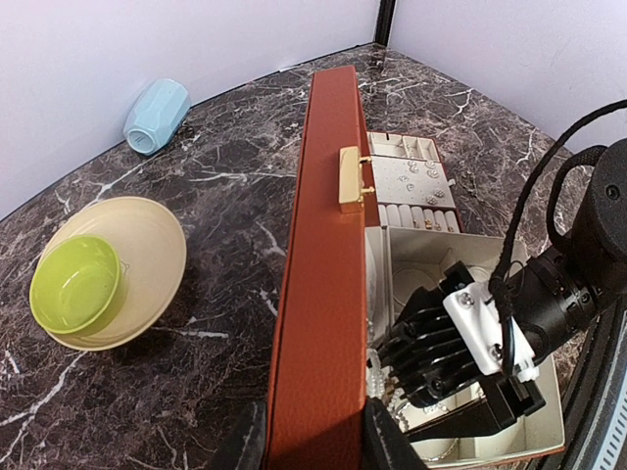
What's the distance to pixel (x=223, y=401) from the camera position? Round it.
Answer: about 11 inches
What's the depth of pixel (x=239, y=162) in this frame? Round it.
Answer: about 18 inches
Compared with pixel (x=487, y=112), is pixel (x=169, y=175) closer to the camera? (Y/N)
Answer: Y
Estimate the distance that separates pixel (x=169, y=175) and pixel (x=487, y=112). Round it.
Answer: about 25 inches
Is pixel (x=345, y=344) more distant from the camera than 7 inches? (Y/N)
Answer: N
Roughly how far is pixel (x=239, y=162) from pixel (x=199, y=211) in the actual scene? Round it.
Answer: about 4 inches
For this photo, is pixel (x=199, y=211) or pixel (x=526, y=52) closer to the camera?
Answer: pixel (x=199, y=211)
